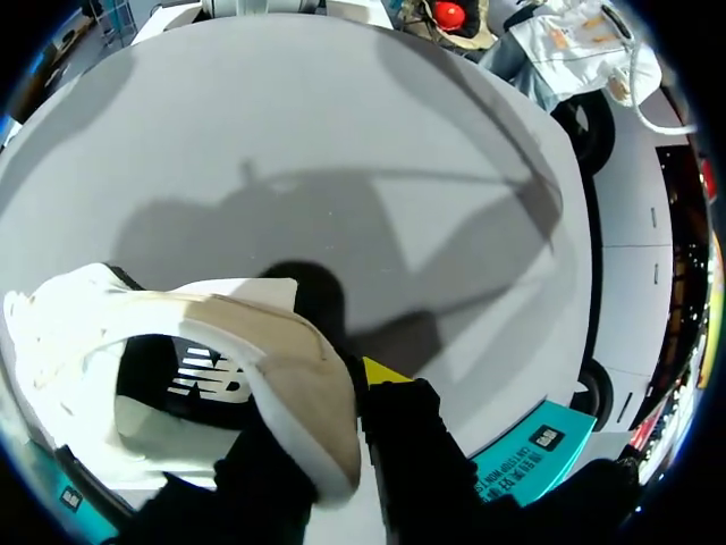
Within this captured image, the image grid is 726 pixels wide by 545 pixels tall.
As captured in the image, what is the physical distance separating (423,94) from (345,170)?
147 millimetres

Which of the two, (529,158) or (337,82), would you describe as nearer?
(337,82)

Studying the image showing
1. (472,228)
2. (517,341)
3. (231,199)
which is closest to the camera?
(231,199)

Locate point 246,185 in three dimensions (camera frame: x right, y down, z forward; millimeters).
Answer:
(-79, -63, 157)

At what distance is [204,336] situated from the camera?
7.6 cm

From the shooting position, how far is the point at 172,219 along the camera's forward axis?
0.14 metres

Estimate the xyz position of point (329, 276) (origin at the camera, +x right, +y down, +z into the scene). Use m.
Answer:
(-0.018, 0.004, 0.179)

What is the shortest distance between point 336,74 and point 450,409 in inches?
14.75

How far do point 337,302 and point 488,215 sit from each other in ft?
0.63

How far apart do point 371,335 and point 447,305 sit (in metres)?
0.08

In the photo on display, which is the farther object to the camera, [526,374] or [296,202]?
[526,374]

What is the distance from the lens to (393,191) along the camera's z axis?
19.5 cm

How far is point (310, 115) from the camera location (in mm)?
170

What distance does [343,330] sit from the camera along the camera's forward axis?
182 millimetres

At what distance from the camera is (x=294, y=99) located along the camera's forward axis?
165 mm

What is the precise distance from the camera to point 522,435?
0.819 feet

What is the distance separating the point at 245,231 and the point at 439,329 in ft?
0.62

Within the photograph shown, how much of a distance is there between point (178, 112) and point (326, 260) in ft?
0.62

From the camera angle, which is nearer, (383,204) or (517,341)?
(383,204)

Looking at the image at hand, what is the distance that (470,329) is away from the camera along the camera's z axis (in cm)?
22.7

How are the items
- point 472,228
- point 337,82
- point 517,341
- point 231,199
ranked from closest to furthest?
point 231,199 < point 337,82 < point 472,228 < point 517,341

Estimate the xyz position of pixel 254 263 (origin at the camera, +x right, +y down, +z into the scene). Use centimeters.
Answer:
(-7.1, -0.5, 16.1)

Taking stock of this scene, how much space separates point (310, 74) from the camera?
16.7 cm
